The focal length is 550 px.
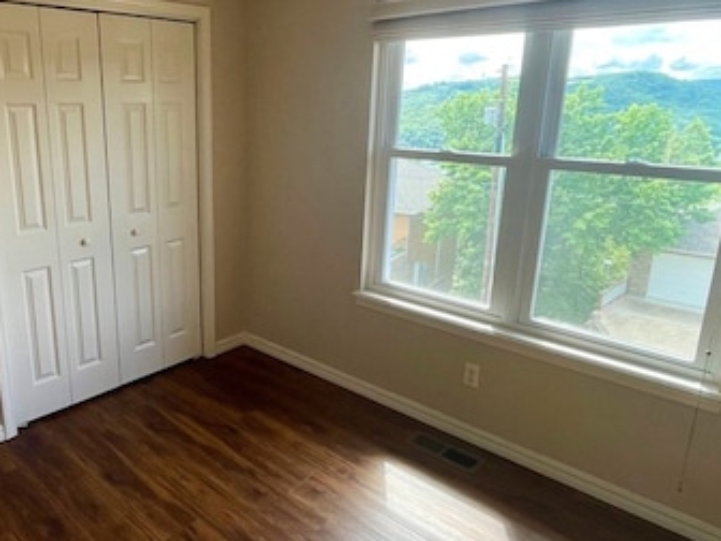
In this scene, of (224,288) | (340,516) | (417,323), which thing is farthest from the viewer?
(224,288)

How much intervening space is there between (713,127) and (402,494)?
1694 mm

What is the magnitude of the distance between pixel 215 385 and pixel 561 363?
1.69 m

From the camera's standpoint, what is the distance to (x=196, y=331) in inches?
126

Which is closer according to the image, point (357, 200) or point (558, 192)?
point (558, 192)

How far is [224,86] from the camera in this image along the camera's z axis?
2.93m

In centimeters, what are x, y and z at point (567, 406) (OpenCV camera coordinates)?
(77, 53, 246)

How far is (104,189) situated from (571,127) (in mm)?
2063

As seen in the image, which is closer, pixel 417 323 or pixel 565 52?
pixel 565 52

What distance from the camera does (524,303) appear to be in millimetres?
2529

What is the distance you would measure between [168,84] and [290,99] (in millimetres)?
663

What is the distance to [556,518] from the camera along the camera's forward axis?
2320 mm

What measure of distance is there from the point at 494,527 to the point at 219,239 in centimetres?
196

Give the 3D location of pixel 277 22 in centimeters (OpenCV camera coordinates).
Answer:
(-46, -135, 284)

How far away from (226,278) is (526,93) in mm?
1914

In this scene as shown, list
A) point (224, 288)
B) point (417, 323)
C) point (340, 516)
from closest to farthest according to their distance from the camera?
point (340, 516), point (417, 323), point (224, 288)

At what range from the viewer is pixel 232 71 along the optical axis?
296 cm

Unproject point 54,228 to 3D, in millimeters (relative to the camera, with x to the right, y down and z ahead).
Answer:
(-1453, -197, 2321)

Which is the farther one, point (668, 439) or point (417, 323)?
point (417, 323)

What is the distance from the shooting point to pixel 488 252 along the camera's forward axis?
2574 mm

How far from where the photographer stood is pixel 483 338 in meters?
2.57

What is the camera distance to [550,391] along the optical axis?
97.7 inches

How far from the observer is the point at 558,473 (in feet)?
8.31
